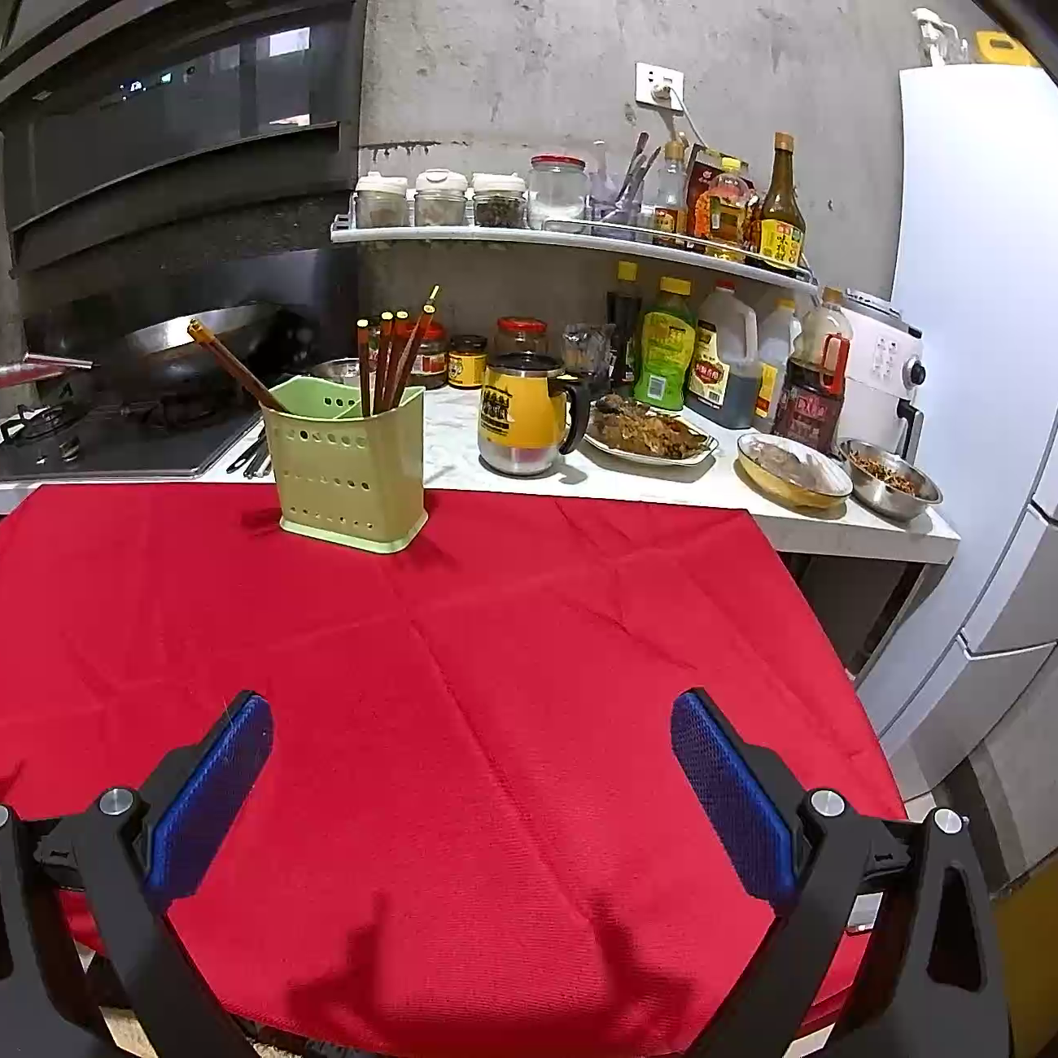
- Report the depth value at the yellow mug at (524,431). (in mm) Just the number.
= 544
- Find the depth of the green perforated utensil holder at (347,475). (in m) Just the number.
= 0.419
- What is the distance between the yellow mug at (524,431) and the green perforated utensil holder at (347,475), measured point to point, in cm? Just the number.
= 21.9
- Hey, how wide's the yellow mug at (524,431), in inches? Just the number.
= 4.9
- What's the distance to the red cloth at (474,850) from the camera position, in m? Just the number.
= 0.241
